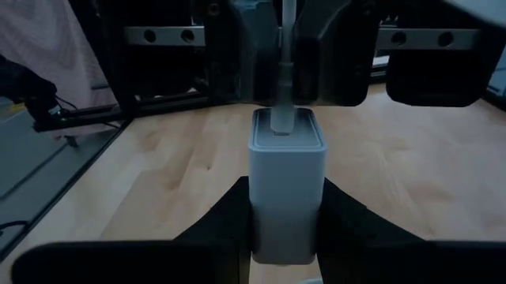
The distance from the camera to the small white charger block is 7.5 centimeters.
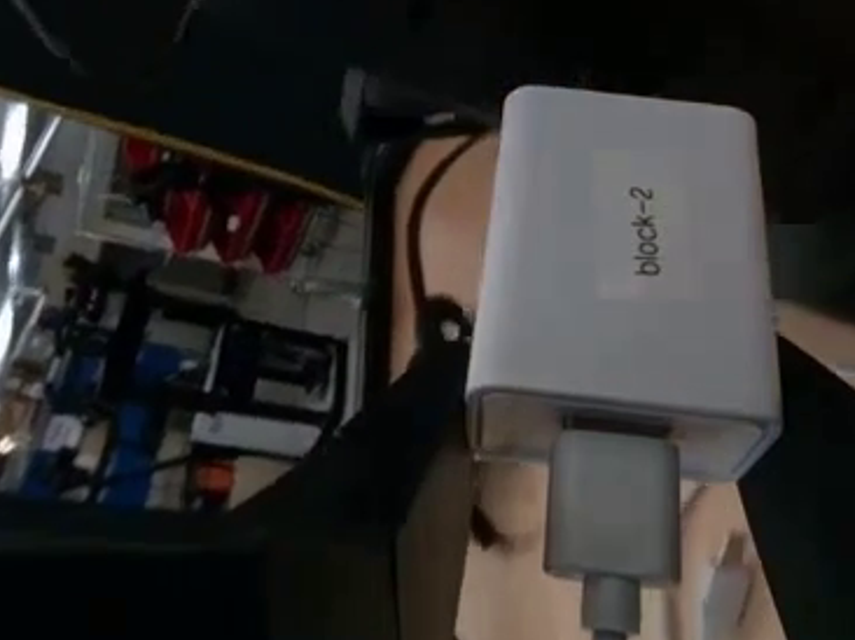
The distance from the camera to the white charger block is 8.6 centimeters.
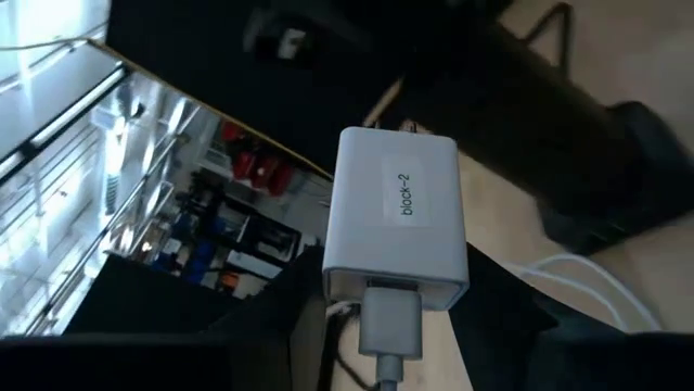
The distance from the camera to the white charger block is 8.7 centimeters.
